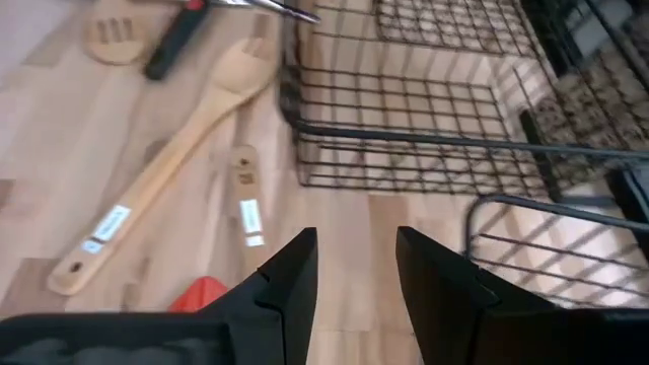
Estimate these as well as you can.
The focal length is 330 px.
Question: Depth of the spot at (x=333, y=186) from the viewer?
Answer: That's 30.2 cm.

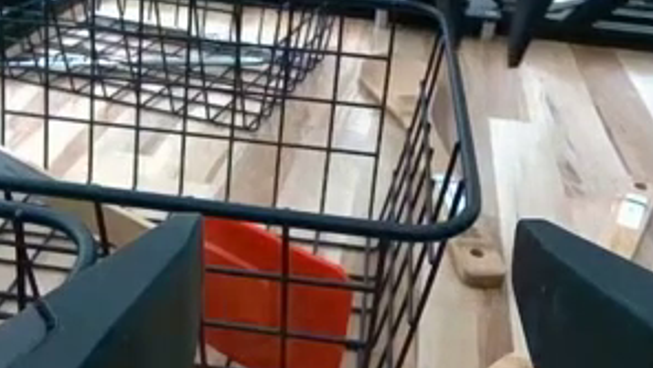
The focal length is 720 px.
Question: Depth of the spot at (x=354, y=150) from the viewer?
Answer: That's 53.4 cm.

